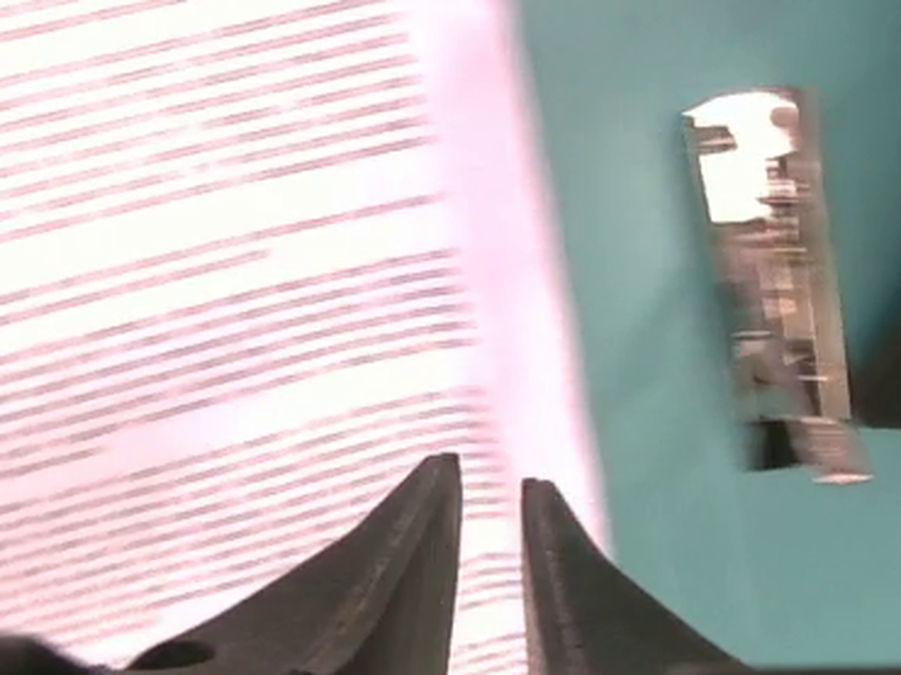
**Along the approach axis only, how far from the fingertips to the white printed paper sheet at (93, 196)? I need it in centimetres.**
8.1

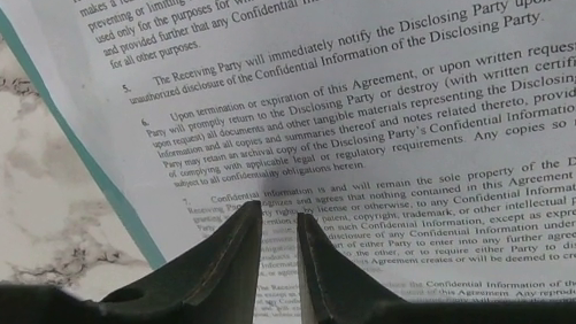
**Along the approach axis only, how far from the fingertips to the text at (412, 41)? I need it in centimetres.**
1.6

